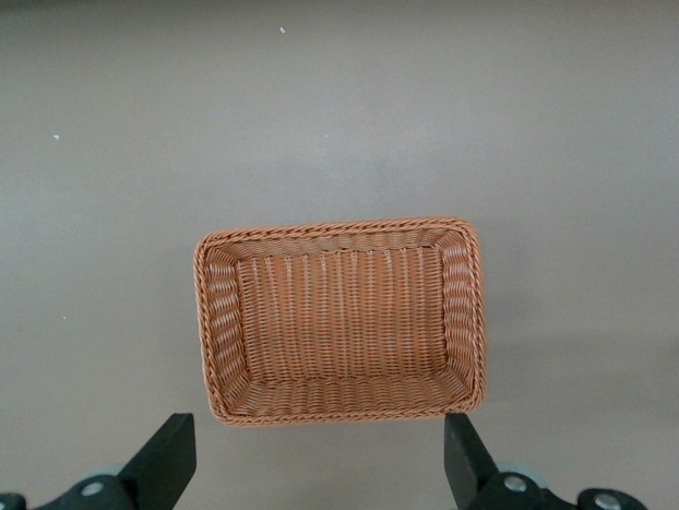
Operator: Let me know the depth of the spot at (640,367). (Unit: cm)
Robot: roughly 55.6 centimetres
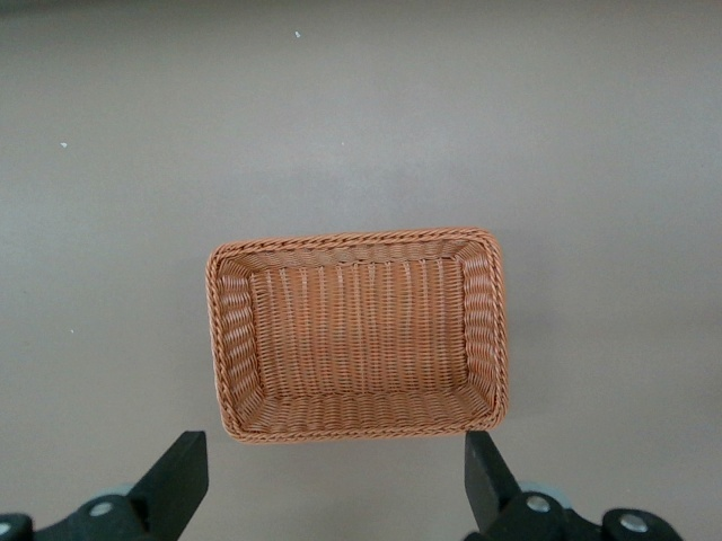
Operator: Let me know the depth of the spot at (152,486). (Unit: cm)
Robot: roughly 11.5 centimetres
